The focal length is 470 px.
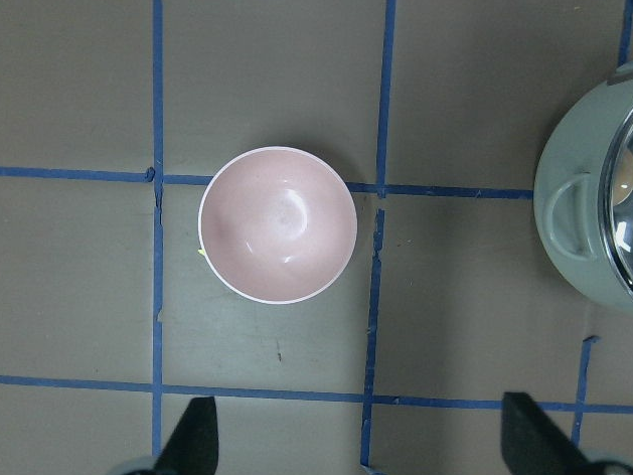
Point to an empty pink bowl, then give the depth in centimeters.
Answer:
(279, 224), 50.0 centimeters

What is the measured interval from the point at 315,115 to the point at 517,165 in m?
0.221

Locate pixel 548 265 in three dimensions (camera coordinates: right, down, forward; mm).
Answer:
(254, 30, 505)

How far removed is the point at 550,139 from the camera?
46.0cm

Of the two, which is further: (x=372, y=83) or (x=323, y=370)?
(x=323, y=370)

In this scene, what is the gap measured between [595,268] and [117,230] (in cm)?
47.3

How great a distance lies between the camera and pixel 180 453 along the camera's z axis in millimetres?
113

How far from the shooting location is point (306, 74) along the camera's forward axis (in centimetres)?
48.5

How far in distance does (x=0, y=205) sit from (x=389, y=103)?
1.432ft

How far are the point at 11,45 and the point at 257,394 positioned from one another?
18.09 inches

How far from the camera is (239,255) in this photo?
48.7 cm

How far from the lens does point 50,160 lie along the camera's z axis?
0.503m

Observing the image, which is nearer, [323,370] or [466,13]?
[466,13]

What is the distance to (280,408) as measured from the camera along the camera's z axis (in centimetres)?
53.4

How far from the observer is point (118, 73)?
49.0cm

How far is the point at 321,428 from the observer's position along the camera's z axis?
536 mm

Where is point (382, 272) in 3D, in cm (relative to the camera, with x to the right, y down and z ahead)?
(7.3, 3.8, 51.1)

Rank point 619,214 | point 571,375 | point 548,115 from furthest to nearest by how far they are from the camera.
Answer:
point 571,375 > point 548,115 > point 619,214
